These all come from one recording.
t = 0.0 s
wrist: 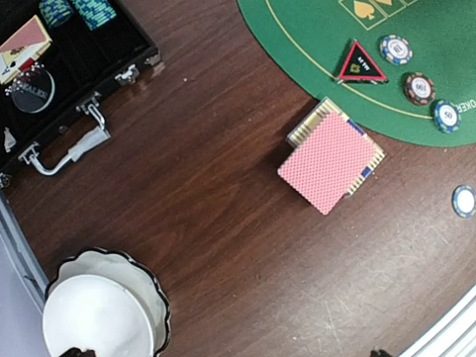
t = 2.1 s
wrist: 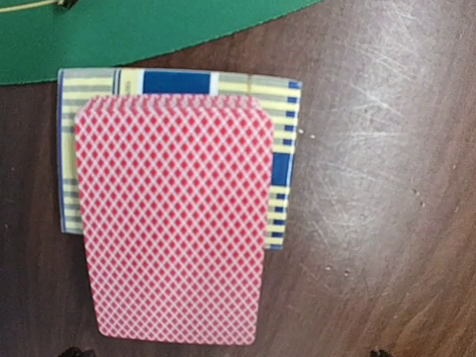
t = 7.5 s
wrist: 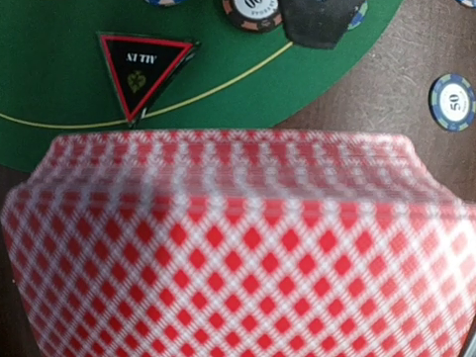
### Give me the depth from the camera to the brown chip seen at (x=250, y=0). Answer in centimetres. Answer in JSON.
{"estimate_cm": 17.6}

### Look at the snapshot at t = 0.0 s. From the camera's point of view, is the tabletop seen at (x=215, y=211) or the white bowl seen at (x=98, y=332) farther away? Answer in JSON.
{"estimate": "tabletop"}

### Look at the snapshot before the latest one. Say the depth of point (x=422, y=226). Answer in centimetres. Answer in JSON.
{"estimate_cm": 15.1}

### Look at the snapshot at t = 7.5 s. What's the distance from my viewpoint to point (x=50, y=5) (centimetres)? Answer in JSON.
{"estimate_cm": 19.0}

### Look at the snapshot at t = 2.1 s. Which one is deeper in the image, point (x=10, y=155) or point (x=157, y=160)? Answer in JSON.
{"estimate": "point (x=10, y=155)"}

